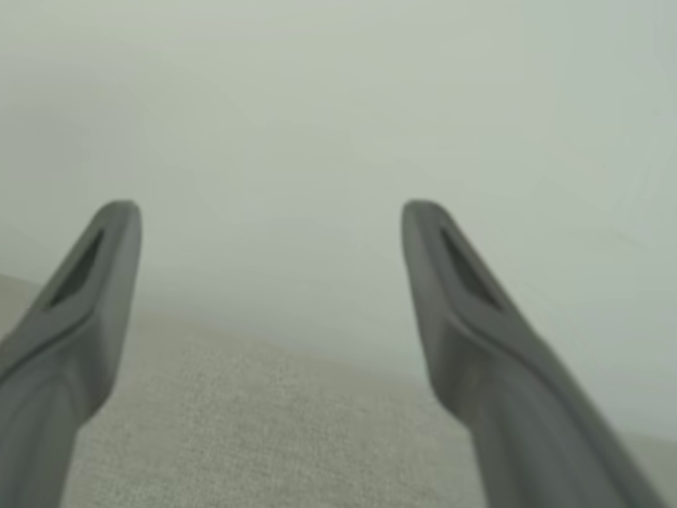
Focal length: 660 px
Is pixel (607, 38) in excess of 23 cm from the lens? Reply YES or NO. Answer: YES
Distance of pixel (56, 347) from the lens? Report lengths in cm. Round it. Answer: 8 cm
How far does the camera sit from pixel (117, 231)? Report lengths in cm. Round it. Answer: 10 cm
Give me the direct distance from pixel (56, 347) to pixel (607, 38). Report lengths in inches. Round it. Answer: 20 in
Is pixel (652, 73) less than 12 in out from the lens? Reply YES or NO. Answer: NO
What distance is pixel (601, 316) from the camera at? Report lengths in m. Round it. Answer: 0.59 m
